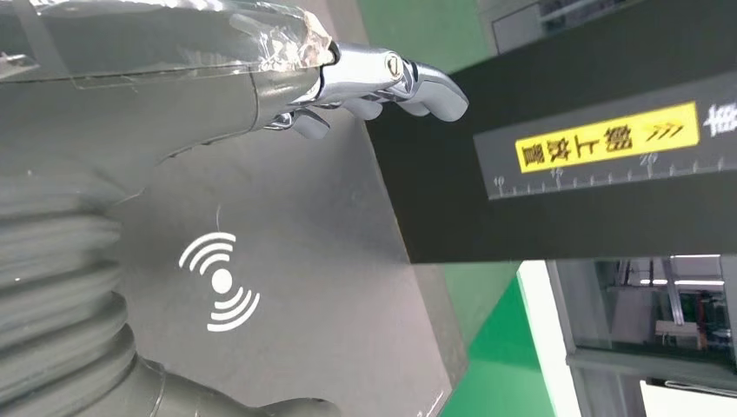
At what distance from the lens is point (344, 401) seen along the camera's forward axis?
0.792ft

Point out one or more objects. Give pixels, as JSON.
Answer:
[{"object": "grey plate", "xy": [330, 287]}, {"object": "column", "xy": [566, 156]}]

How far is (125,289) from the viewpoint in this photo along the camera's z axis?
158 mm
